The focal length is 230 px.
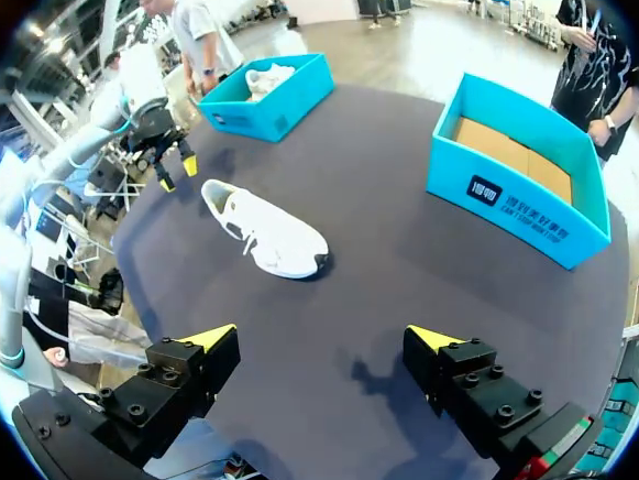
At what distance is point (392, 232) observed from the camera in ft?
1.313

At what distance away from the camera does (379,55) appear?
222.2 cm

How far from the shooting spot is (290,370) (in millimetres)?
345

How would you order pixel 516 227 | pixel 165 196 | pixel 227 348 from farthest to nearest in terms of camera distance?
pixel 165 196 > pixel 516 227 > pixel 227 348

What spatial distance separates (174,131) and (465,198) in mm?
579

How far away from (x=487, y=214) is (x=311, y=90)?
0.572 meters

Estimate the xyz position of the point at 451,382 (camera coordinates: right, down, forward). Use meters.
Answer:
(0.047, 0.051, 0.061)

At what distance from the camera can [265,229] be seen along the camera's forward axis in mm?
375

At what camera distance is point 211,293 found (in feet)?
1.491

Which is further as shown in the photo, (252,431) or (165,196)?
(165,196)

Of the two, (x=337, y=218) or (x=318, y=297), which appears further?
(x=337, y=218)

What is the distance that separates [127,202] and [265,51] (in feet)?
11.333

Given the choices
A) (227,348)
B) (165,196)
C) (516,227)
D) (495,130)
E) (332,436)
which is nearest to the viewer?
(227,348)

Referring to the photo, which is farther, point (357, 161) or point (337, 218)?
point (357, 161)

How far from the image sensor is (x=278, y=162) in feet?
1.838

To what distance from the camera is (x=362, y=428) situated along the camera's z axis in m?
0.271

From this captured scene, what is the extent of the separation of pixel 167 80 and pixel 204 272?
7.682 ft

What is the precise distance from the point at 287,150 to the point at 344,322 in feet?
1.454

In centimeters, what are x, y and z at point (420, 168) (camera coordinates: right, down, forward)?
(21.1, -15.0, 43.8)

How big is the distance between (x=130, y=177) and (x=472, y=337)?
4.425 metres

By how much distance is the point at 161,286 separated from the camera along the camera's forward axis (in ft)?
1.677

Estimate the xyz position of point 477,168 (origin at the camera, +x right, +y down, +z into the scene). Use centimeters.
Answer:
(23.8, -10.9, 27.8)

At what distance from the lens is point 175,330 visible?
442mm
